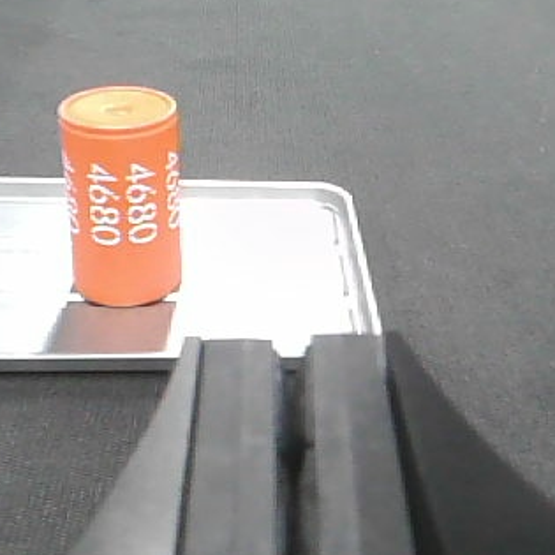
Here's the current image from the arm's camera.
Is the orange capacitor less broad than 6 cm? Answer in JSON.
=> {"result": true}
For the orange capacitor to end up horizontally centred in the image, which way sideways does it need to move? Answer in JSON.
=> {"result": "right"}
